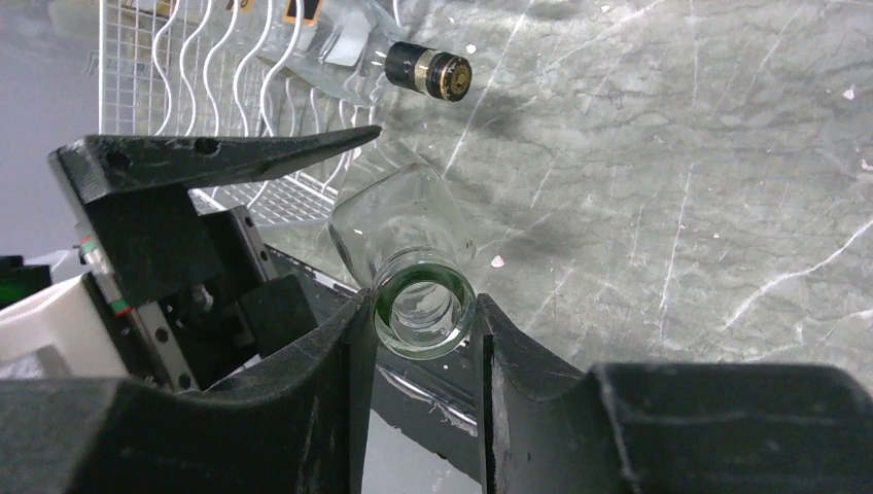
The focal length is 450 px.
Q: Tell me the distance from the viewpoint to the black cap located at (441, 77).
1: 171 cm
2: 93 cm
3: 28 cm
4: 51 cm
A: 3
Q: Does the black cap located at (441, 77) stretch wider than 6 cm?
1: Yes
2: No
A: 2
